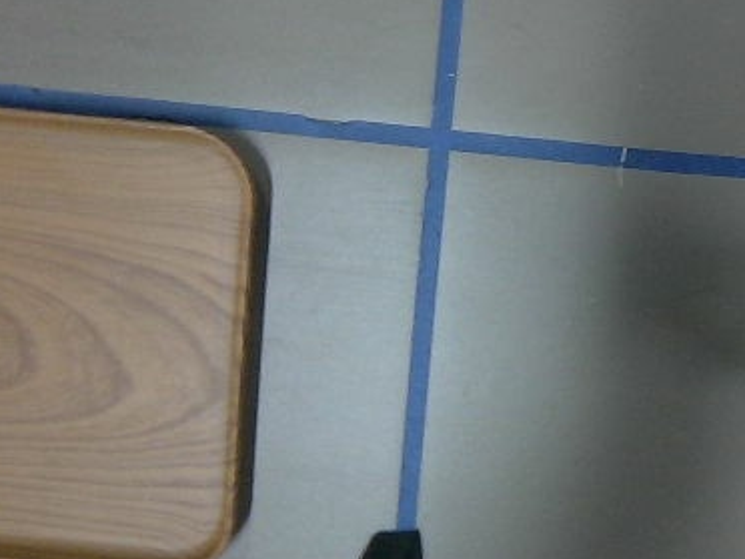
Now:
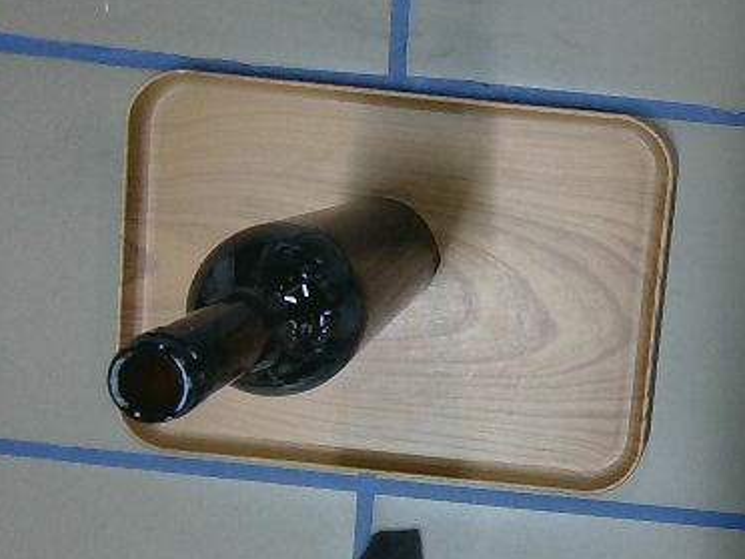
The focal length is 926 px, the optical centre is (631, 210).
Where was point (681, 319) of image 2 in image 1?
[284, 369]
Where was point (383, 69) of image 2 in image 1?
out of view
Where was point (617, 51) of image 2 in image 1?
[191, 48]
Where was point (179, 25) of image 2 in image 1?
out of view
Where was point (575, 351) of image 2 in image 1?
[157, 408]
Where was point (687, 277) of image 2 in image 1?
[289, 319]
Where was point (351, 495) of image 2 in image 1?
out of view
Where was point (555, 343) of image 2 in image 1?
[132, 399]
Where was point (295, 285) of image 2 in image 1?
out of view
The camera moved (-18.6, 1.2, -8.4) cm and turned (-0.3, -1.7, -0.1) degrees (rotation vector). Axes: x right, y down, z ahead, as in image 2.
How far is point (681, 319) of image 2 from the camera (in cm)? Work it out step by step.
Same point in image 1: (284, 369)
Lens distortion: small
Without the rotation = (284, 369) rotated by (0.3, 1.7, 0.1) degrees = (315, 362)
Parallax in x = 315 − 681 = -366 px
Pixels from centre = 315 − 631 = -316 px
Depth = (focal length × move right − pixels from centre × move ahead) / parallax = (926 × (-18.6) − (-316) × (-8.4)) / (-366) = (-17223.6 − 2654.4) / (-366) = -19878 / (-366) = 54.3 cm
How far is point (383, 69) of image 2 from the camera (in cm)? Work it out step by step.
Same point in image 1: out of view, so can't triangulate
Estimated depth ≈ 52.6 cm
